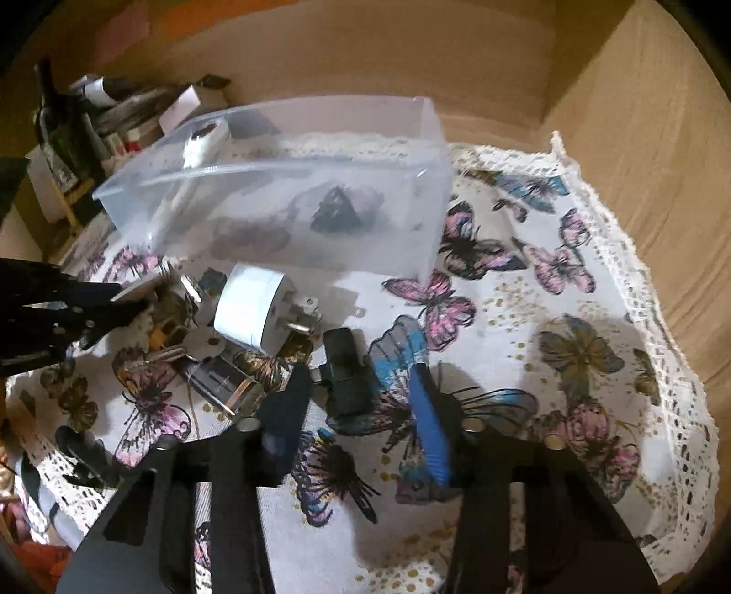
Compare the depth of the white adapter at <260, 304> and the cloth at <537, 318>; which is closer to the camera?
the white adapter

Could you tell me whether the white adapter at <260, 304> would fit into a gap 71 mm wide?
yes

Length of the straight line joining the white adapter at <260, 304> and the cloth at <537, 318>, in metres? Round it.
0.15 m

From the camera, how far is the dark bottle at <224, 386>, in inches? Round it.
5 in

